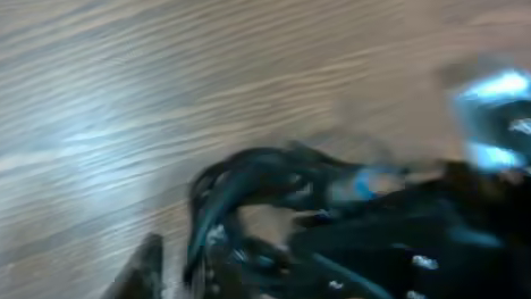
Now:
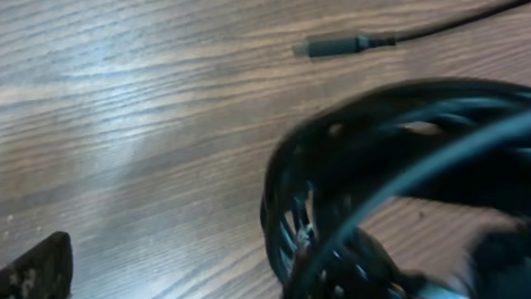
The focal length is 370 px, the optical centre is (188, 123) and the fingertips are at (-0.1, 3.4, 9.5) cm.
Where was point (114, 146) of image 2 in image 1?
[98, 197]
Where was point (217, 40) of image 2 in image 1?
[177, 105]
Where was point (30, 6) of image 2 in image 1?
[25, 90]
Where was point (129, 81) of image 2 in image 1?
[107, 144]
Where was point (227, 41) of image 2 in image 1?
[185, 106]
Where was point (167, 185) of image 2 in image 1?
[142, 230]
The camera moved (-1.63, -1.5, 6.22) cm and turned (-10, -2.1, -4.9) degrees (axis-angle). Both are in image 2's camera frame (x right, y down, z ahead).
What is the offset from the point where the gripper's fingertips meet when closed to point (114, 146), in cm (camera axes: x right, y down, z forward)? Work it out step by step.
Match in image 1: (98, 197)
Lens distortion: small
With the camera's turn undone = (98, 197) rotated by (10, 2.1, 4.9) degrees = (111, 124)
Parallax in y = 124 − 146 = -22 px
Pixels from centre = 124 − 123 = 1 px
Depth = (focal length × move down − pixels from centre × move ahead) / parallax = (370 × (-1.5) − 1 × 6.22) / (-22) = (-555 − 6.22) / (-22) = -561.22 / (-22) = 25.5 cm
Right of the camera = (x − centre x) × depth / focal length = (114 − 188) × 25.5 / 370 = -5.1 cm
Down from the camera = (y − centre y) × depth / focal length = (146 − 123) × 25.5 / 370 = 1.6 cm
From the fingertips = (right, down, depth) − fingertips = (-5.1, 1.6, 25.5) − (-0.1, 3.4, 9.5) = (-5.0, -1.8, 16.0) cm
Between the fingers? no
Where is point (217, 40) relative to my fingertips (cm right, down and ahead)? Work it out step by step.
Match in image 1: (177, 105)
Lens distortion: small
With the camera's turn undone = (177, 105) rotated by (10, 2.1, 4.9) degrees = (195, 39)
Parallax in x = 195 − 217 = -22 px
Pixels from centre = 195 − 188 = 7 px
Depth = (focal length × move right − pixels from centre × move ahead) / parallax = (370 × (-1.63) − 7 × 6.22) / (-22) = (-603.1 − 43.54) / (-22) = -646.64 / (-22) = 29.4 cm
Right of the camera = (x − centre x) × depth / focal length = (217 − 188) × 29.4 / 370 = 2.3 cm
Down from the camera = (y − centre y) × depth / focal length = (40 − 123) × 29.4 / 370 = -6.6 cm
From the fingertips = (right, down, depth) − fingertips = (2.3, -6.6, 29.4) − (-0.1, 3.4, 9.5) = (2.4, -10.0, 19.9) cm
Between the fingers? no
